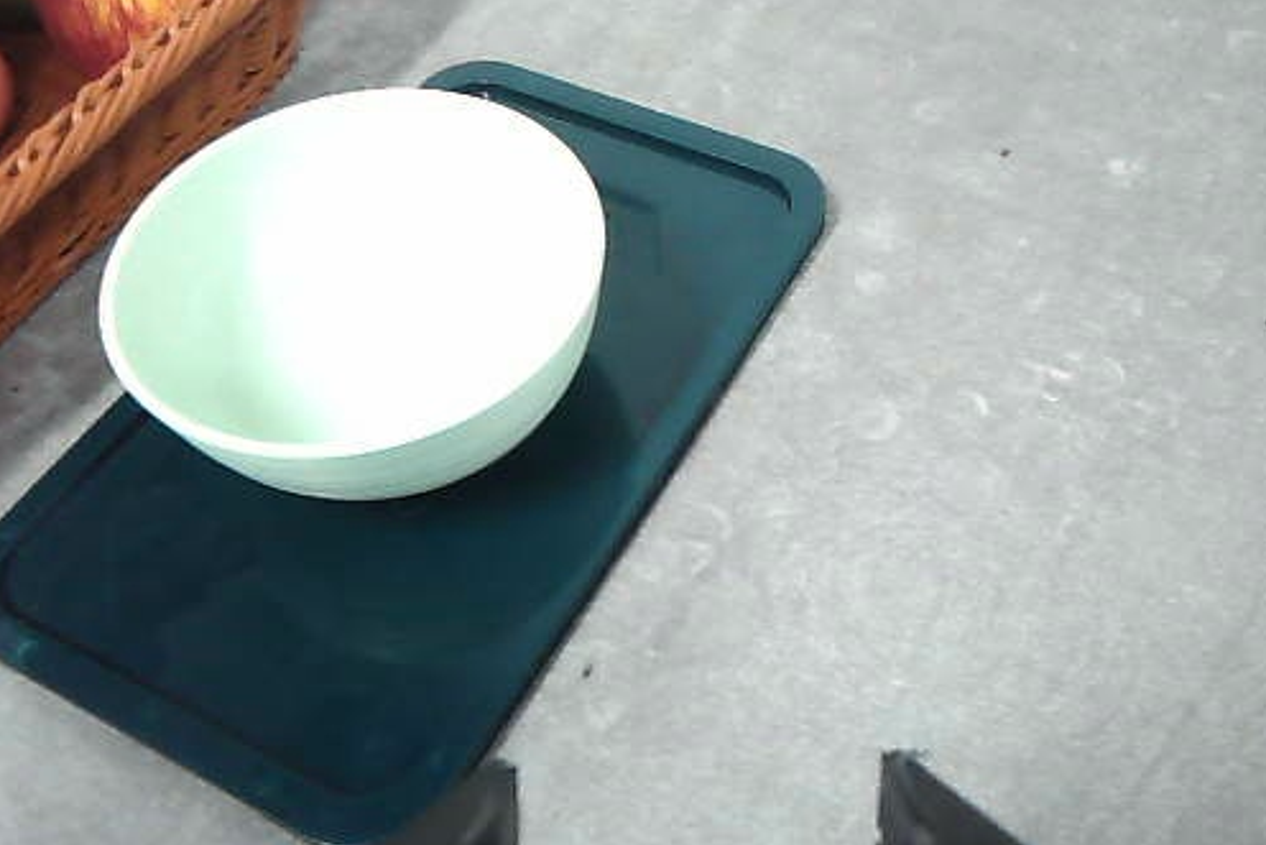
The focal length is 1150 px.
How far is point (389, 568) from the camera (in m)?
0.326
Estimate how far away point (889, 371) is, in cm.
36.1
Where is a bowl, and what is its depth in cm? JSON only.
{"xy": [350, 292], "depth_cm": 35.9}
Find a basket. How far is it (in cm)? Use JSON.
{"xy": [16, 220], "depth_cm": 35.2}
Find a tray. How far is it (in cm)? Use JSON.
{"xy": [322, 654], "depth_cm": 31.2}
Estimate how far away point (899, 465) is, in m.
0.342
